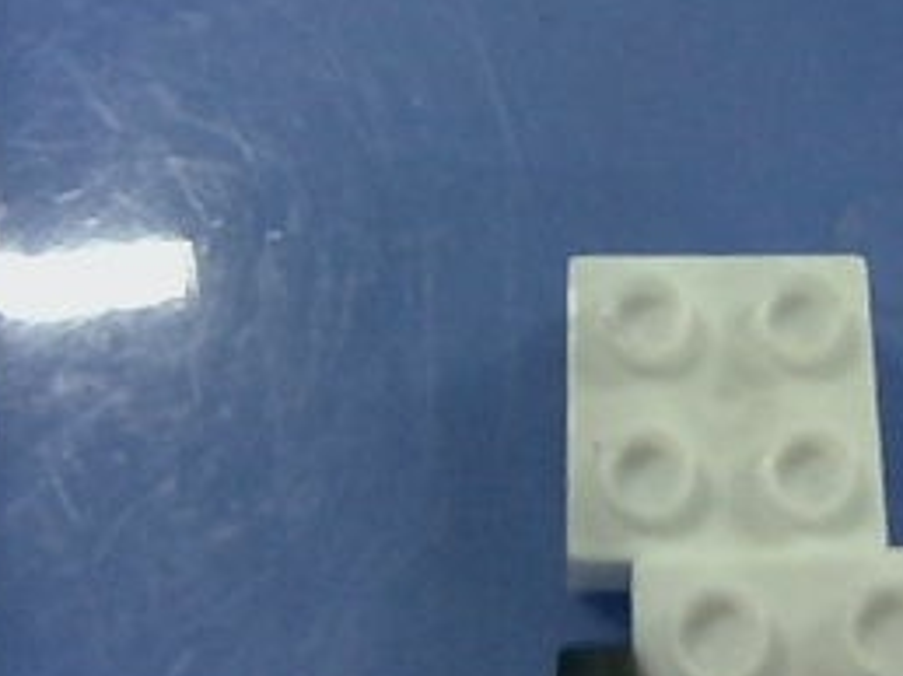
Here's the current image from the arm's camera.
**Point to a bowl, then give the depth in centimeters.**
not found

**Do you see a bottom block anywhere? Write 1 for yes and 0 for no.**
1

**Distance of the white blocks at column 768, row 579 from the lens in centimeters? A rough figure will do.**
around 15 cm

